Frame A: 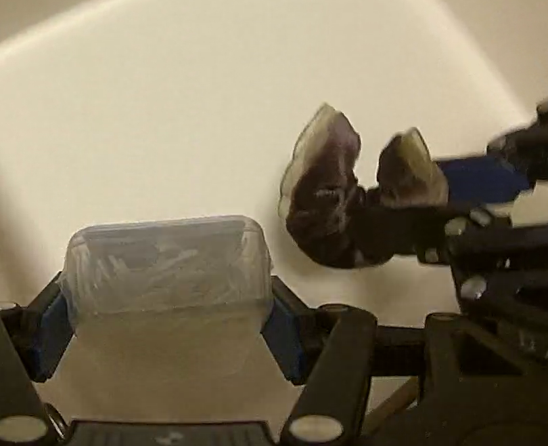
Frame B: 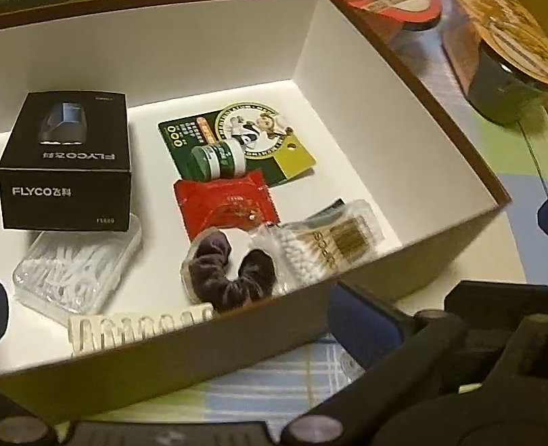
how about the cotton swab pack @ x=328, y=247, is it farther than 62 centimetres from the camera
nope

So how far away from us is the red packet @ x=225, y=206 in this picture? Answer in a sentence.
The distance between the lens and the red packet @ x=225, y=206 is 35.4 centimetres.

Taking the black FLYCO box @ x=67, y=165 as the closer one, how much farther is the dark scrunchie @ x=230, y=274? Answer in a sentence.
The range offset of the dark scrunchie @ x=230, y=274 beyond the black FLYCO box @ x=67, y=165 is 7.2 centimetres.

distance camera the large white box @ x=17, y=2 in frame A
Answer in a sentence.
Measured from the camera, the large white box @ x=17, y=2 in frame A is 21.2 centimetres away.

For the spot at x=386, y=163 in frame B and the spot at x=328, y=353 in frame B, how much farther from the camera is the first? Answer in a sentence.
The spot at x=386, y=163 in frame B is farther from the camera than the spot at x=328, y=353 in frame B by 5.4 centimetres.

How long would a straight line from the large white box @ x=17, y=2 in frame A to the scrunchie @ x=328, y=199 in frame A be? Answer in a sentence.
The actual distance between the large white box @ x=17, y=2 in frame A and the scrunchie @ x=328, y=199 in frame A is close to 18.1 centimetres.

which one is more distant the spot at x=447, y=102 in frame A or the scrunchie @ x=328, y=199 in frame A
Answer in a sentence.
Between the spot at x=447, y=102 in frame A and the scrunchie @ x=328, y=199 in frame A, the one lying at greater depth is the spot at x=447, y=102 in frame A.

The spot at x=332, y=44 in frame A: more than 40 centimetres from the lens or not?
nope

